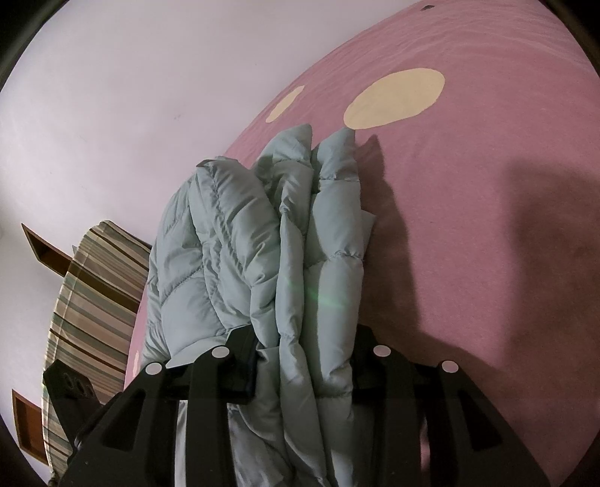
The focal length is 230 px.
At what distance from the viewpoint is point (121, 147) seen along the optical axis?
0.493 metres

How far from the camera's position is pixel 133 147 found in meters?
0.503

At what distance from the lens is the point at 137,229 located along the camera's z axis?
0.829m

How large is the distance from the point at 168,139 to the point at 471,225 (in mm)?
684

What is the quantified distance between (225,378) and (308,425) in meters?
0.034

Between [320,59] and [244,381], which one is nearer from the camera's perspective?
[244,381]

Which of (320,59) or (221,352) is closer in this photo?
(221,352)

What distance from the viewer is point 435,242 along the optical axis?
91 millimetres

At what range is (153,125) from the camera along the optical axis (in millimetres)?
462

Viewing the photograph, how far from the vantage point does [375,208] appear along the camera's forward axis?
4.94 inches

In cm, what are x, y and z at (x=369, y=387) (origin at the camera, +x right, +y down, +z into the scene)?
(2.3, 4.5, 6.4)

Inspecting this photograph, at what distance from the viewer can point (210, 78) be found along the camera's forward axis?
15.02 inches

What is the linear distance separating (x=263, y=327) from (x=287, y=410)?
0.111 ft

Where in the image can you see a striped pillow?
(93, 292)

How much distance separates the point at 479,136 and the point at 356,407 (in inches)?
5.68

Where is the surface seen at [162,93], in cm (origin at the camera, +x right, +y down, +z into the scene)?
(-33.5, -39.1, 38.6)

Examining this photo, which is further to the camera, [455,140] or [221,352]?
[455,140]

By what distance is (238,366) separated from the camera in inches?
2.83
